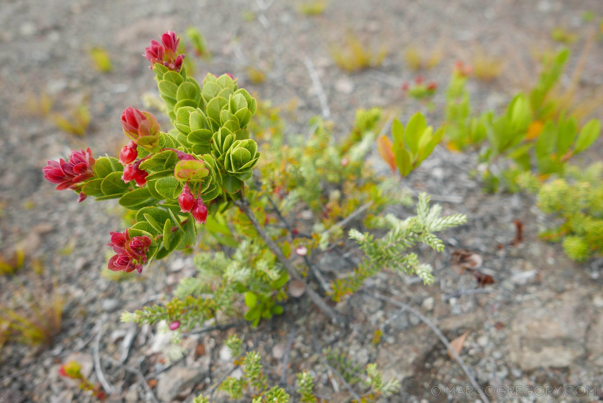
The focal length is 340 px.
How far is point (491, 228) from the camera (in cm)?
29.5
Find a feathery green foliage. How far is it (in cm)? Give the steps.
Location: (398, 246)
Opposite edges: (333, 290), (460, 214)
Apparent span = sqrt((460 - 333)^2 + (290 - 214)^2) = 148 px
Actual span: about 8.6 cm
Depth = focal length * actual span / apparent span = 340 * 8.6 / 148 = 19.8 cm
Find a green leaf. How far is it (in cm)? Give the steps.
Location: (415, 131)
Opposite edges: (404, 175), (419, 112)
Apparent span = sqrt((419 - 404)^2 + (175 - 112)^2) = 65 px
Actual span: about 4.2 cm
Depth = focal length * actual span / apparent span = 340 * 4.2 / 65 = 22.0 cm
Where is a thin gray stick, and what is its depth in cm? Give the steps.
Location: (284, 259)
Opposite edges: (236, 200), (336, 322)
Apparent span = sqrt((336 - 236)^2 + (322 - 200)^2) = 158 px
Actual span: about 9.7 cm
Depth = focal length * actual span / apparent span = 340 * 9.7 / 158 = 20.9 cm
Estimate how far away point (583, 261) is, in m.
0.258
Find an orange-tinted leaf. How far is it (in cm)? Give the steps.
Location: (386, 152)
Opposite edges: (381, 136), (395, 173)
Apparent span = sqrt((395 - 381)^2 + (173 - 136)^2) = 40 px
Actual span: about 2.7 cm
Depth = focal length * actual span / apparent span = 340 * 2.7 / 40 = 23.0 cm
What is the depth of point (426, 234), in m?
0.185
